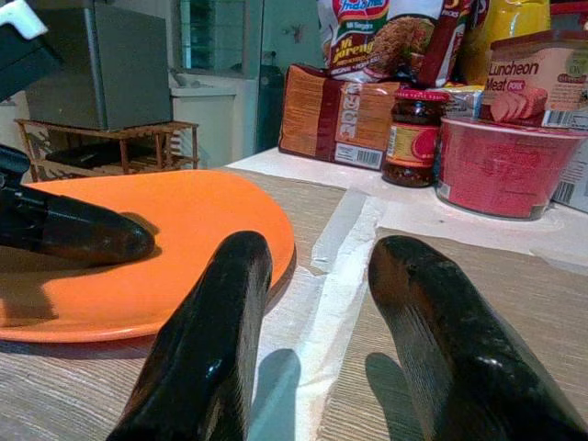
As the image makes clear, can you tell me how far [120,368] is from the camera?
0.14 meters

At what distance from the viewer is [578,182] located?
39.7 cm

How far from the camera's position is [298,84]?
0.51 m

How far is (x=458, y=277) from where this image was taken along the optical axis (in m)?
0.07

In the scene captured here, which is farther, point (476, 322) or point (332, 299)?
point (332, 299)

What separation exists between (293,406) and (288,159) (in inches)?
16.65

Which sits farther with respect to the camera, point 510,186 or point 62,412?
point 510,186

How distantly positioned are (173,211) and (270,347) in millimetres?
157

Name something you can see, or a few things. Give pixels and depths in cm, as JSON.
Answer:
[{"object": "plate", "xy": [183, 230], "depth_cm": 25.5}]

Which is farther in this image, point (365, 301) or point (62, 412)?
point (365, 301)

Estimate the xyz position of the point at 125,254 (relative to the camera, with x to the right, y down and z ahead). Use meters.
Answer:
(-0.093, 0.021, 0.206)

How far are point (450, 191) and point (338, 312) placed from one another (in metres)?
0.25

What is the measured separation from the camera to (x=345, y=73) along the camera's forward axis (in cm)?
48.2

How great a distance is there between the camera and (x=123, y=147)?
131.7 centimetres

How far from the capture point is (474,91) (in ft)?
1.43

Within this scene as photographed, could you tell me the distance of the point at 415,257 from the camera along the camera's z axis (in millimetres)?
83

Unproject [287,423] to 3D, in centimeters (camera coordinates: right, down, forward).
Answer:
(-0.2, 7.0, 12.7)

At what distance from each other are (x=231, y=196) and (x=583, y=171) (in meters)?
0.37
